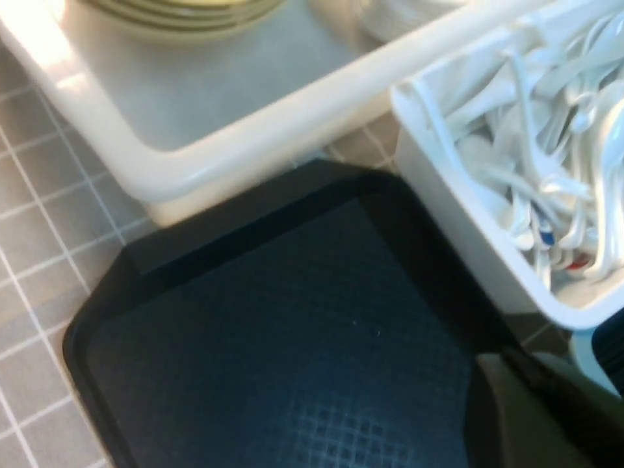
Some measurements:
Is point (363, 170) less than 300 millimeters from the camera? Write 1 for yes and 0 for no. 0
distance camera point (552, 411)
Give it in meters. Approx. 0.092 meters.
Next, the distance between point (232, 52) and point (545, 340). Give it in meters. Approx. 0.360 meters.
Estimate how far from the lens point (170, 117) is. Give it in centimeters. Approx. 49.2 centimeters.
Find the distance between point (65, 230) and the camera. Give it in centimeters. Approx. 43.9 centimeters.
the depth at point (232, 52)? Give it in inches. Approx. 20.8 inches.
